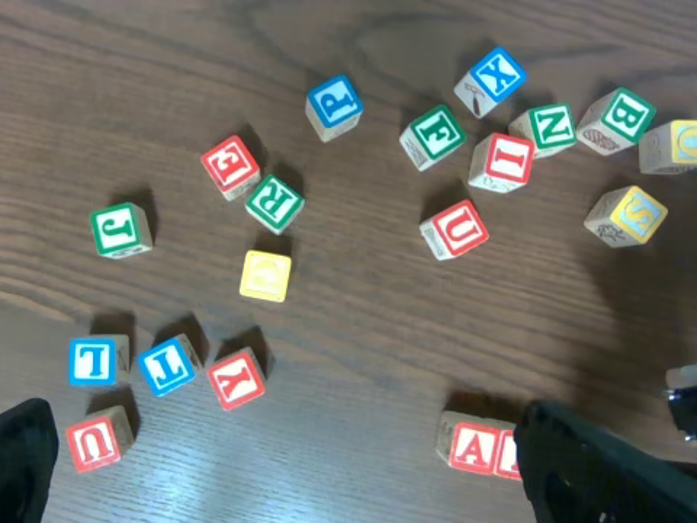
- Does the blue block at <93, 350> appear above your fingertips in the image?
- Yes.
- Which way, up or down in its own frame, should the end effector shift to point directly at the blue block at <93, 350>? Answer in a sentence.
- For pointing at the blue block at <93, 350>, the required vertical shift in gripper coordinates is down.
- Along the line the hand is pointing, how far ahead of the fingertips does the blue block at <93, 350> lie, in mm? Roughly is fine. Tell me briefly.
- About 181 millimetres.
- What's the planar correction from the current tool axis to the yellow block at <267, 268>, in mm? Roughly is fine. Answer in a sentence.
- Go 9 millimetres to the left and 69 millimetres down.
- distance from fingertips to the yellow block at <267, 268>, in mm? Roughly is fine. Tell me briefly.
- 219 millimetres away.
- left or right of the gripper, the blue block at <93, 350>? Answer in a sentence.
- It's left for the blue block at <93, 350>.
